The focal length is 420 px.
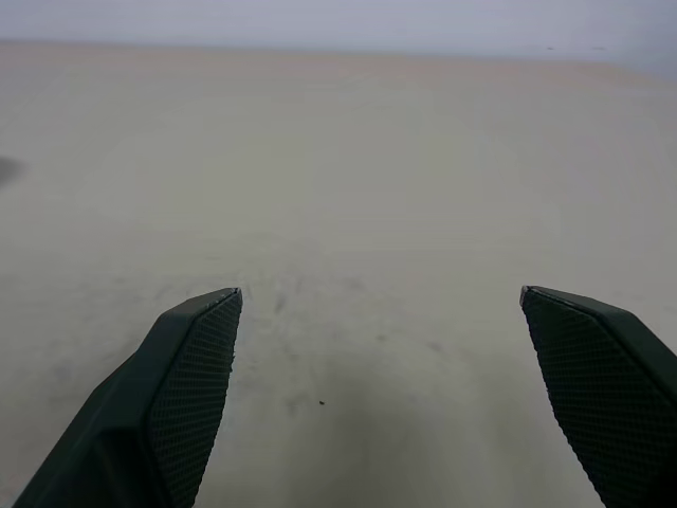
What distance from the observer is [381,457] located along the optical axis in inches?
4.71

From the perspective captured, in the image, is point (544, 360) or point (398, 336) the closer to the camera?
point (544, 360)

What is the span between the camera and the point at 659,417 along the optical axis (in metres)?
0.062

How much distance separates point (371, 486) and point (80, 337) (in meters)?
0.120

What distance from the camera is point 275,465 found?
11.7 cm

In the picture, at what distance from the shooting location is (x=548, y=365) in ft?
0.298

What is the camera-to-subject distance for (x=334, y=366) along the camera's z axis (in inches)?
5.80

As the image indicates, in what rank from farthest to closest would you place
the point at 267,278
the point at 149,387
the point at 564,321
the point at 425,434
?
the point at 267,278, the point at 425,434, the point at 564,321, the point at 149,387

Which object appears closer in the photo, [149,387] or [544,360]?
[149,387]

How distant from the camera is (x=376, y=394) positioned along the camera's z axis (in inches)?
5.43

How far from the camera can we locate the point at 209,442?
8.2 cm

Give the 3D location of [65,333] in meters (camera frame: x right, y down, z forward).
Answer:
(-0.103, 0.031, 0.159)

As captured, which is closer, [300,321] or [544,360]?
[544,360]

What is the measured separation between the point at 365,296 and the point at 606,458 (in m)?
0.110

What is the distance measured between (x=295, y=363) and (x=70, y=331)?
89 millimetres

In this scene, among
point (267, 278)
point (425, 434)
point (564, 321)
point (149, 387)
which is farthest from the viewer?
point (267, 278)

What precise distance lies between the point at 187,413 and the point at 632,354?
0.242ft

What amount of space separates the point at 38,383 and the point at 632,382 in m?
0.167

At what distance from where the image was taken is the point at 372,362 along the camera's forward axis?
0.148 metres

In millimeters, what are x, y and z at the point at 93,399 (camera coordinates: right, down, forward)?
(-36, 22, 62)

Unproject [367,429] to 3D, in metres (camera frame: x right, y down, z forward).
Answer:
(0.011, 0.054, 0.128)

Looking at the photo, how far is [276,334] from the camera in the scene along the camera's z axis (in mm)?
159

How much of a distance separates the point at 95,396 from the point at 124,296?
0.124 meters
